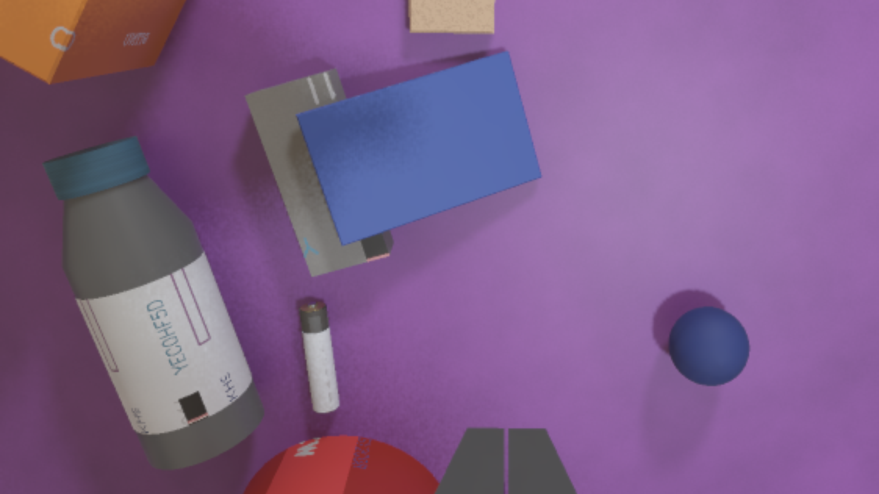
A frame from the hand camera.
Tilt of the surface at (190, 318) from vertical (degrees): 38 degrees
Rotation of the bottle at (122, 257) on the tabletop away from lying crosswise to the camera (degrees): 74 degrees
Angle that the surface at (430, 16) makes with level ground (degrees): 0 degrees
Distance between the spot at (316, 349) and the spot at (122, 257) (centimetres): 7.9cm
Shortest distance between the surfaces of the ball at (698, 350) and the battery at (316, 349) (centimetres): 13.3cm
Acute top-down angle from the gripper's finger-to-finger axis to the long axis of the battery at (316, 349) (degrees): 86 degrees
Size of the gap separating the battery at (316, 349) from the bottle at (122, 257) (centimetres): 1.8cm
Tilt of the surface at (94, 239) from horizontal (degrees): 22 degrees
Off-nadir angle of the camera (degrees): 19 degrees
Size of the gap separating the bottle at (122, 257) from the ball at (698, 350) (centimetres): 15.9cm
